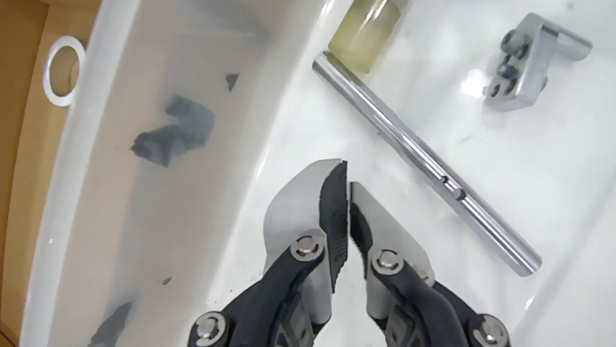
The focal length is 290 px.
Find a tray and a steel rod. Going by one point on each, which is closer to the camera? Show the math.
Tray: pixel (71, 200), depth ≈ 8.6 cm
Steel rod: pixel (422, 163), depth ≈ 14.4 cm
Comparison: 8.6 < 14.4
Answer: tray
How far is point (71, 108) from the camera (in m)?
0.079
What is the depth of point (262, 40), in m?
0.133
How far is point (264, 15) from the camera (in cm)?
12.7
